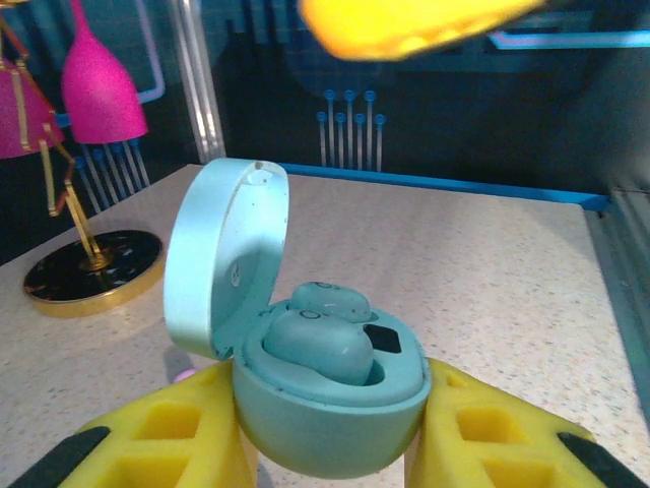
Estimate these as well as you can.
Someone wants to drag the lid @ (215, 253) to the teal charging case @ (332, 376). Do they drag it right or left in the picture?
Right
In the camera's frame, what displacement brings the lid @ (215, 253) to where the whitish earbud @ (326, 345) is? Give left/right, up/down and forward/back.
Right 1.7 cm, then down 1.7 cm, then forward 1.1 cm
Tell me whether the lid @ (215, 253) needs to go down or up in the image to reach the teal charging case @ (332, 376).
Down
